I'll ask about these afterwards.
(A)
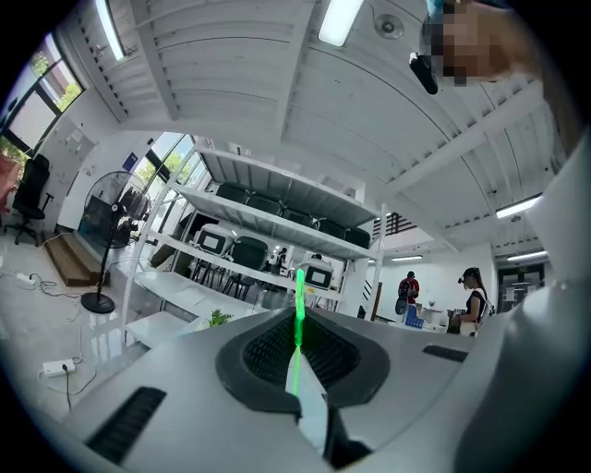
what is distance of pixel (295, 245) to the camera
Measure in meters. Roughly 1.65 m from the viewpoint.
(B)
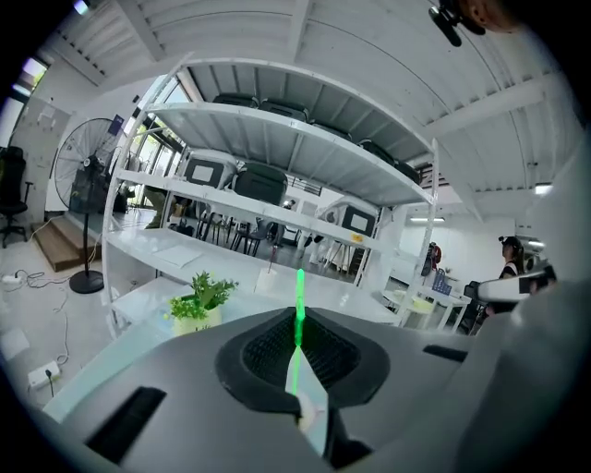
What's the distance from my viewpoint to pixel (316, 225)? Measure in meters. Somewhere near 0.59 m.
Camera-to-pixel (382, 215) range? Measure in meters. Pixel (382, 215) sits about 1.26 m away.
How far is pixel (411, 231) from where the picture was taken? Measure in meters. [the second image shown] Maybe 3.98 m.
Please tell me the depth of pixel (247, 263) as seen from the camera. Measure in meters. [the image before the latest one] Its depth is about 1.10 m.
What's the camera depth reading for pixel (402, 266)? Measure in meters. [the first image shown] Somewhere near 4.19 m.
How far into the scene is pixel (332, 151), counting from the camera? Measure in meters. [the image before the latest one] Somewhere near 1.86 m.
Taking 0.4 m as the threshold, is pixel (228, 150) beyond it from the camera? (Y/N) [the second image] Y.
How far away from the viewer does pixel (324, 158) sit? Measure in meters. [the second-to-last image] It's about 1.91 m away.
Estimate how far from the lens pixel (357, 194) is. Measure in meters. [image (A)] Maybe 2.01 m.
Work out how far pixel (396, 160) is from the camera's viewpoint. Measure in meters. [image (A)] I'd say 1.59 m.
